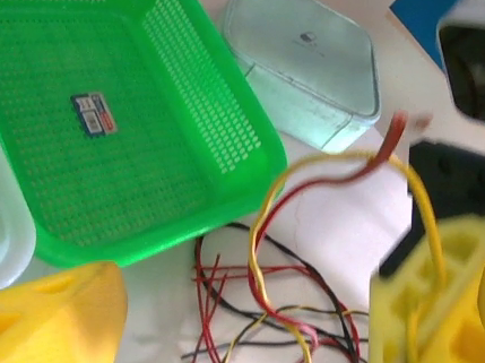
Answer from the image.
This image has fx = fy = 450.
What's the small printed label located at x=92, y=107's width, in cm? -> Around 3.1 cm.
What's the distance from my viewpoint to the green basket, in cm? -> Around 49.7 cm.
What's the as-the-crow-flies distance from the small printed label located at x=92, y=107 to the green basket located at x=141, y=144, in cm? -> Around 6.6 cm.
